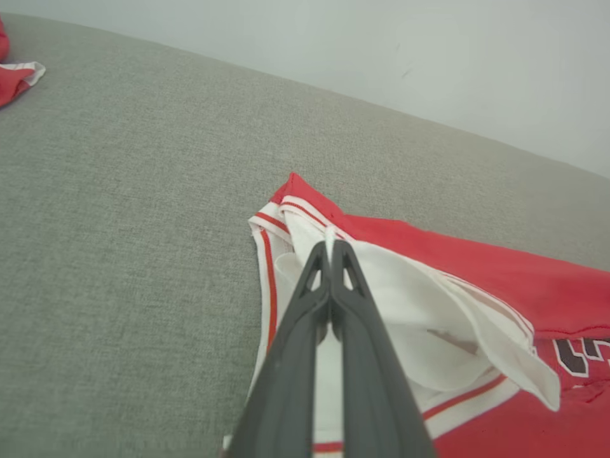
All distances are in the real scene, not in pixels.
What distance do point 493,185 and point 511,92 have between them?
1.255ft

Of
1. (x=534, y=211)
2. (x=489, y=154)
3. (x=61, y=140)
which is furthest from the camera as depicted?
(x=489, y=154)

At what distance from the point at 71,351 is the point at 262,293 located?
91 mm

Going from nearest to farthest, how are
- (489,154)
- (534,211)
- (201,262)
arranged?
(201,262)
(534,211)
(489,154)

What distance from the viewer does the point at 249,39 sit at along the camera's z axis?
0.529 meters

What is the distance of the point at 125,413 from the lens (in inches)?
5.13

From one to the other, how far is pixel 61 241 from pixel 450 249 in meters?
0.252

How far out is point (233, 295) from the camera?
171 millimetres

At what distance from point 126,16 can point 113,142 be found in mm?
429

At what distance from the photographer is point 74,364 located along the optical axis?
13.6 cm

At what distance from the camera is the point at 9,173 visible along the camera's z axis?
0.617 feet

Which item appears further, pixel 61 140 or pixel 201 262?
pixel 61 140

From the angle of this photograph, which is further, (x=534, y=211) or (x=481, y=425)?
(x=534, y=211)

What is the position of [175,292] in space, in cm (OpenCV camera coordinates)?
(-6.8, 3.4, 16.5)

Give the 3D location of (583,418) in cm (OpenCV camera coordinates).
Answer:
(17.8, 12.1, 17.0)

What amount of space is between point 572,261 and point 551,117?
49.2 centimetres

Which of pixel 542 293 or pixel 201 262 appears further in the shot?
pixel 542 293

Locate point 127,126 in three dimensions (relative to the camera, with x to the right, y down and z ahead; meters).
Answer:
(-0.132, -0.076, 0.237)

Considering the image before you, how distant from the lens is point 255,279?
0.179 m

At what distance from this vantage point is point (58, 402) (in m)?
0.127

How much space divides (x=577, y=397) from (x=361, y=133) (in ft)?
0.923

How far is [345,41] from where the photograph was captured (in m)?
0.525

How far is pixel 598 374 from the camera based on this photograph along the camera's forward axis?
0.643 ft
